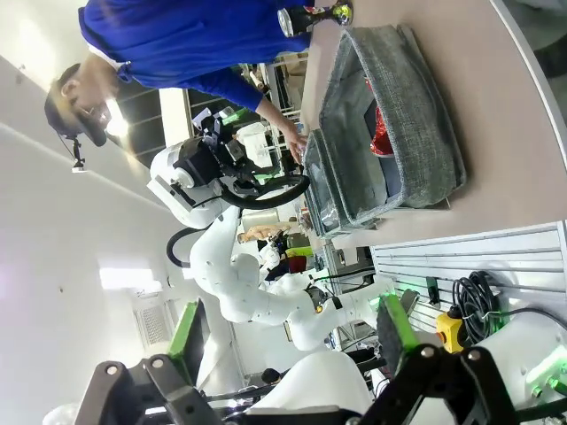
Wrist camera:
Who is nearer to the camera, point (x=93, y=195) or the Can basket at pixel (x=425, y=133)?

Can basket at pixel (x=425, y=133)

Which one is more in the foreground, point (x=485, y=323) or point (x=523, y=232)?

point (x=523, y=232)

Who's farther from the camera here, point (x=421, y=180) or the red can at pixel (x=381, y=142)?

red can at pixel (x=381, y=142)

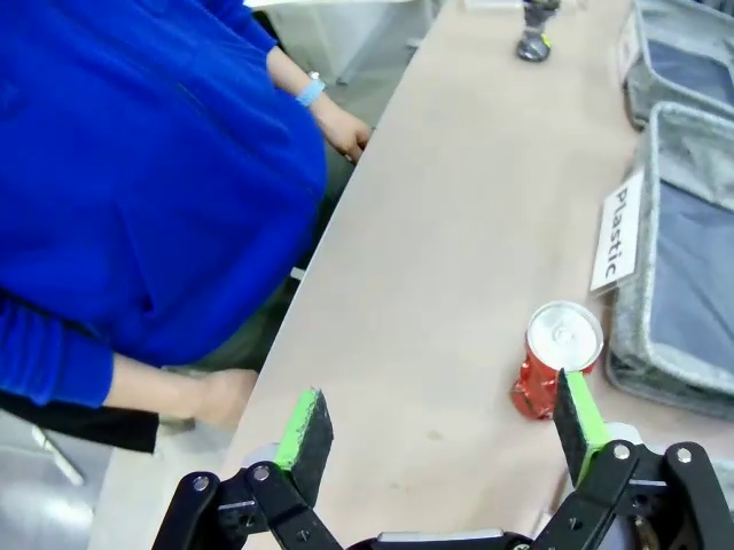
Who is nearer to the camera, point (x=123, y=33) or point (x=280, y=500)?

point (x=280, y=500)

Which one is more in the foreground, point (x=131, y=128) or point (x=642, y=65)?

point (x=131, y=128)

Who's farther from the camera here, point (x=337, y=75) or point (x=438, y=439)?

point (x=337, y=75)

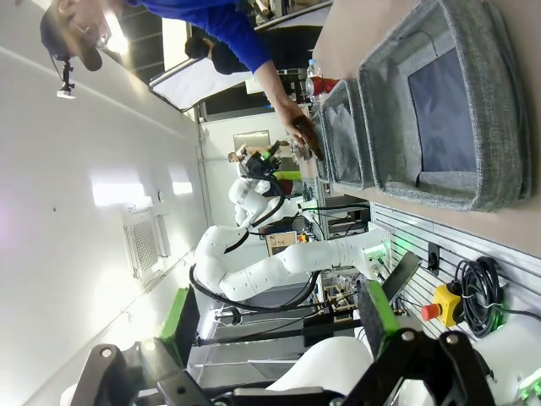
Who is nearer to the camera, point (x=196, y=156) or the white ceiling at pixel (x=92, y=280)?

white ceiling at pixel (x=92, y=280)

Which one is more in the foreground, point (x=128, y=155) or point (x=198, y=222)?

point (x=128, y=155)

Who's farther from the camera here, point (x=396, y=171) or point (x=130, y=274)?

point (x=130, y=274)

